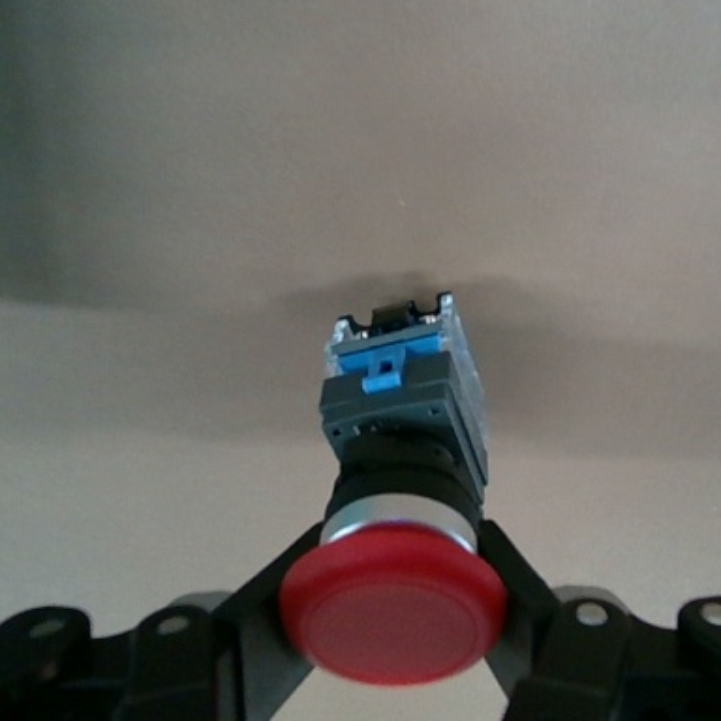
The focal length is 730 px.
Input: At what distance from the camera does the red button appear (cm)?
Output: 12.1 centimeters
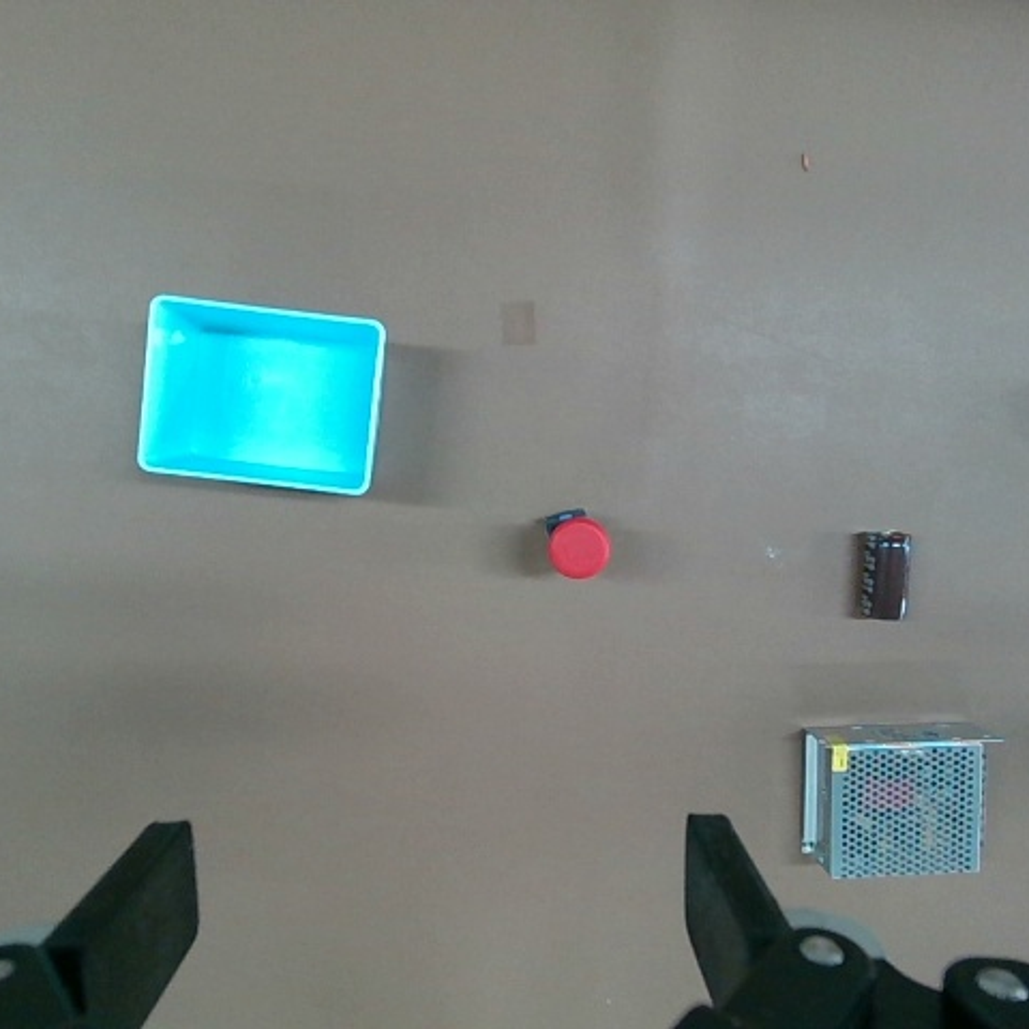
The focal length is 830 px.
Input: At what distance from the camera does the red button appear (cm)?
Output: 52.1 centimeters
